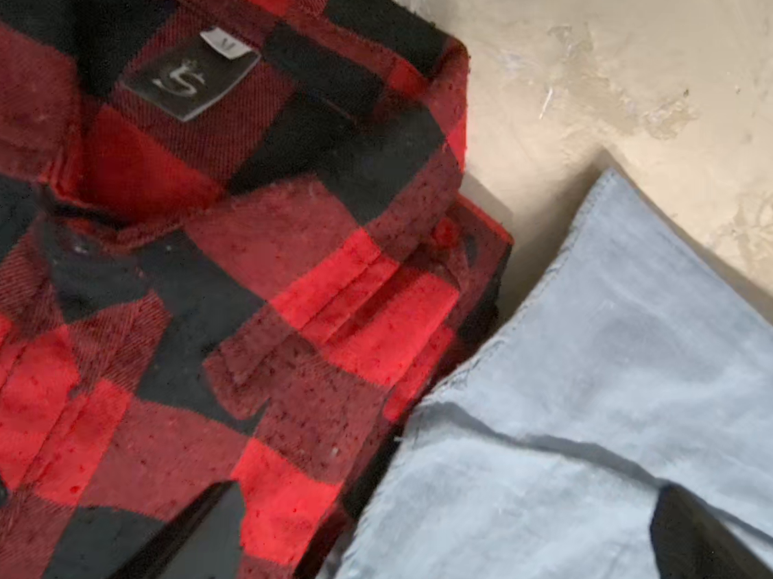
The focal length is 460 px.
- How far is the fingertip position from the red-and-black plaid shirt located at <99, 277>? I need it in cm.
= 11.0
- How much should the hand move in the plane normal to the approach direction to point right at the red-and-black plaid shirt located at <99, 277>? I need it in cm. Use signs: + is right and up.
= -9.5, 2.3
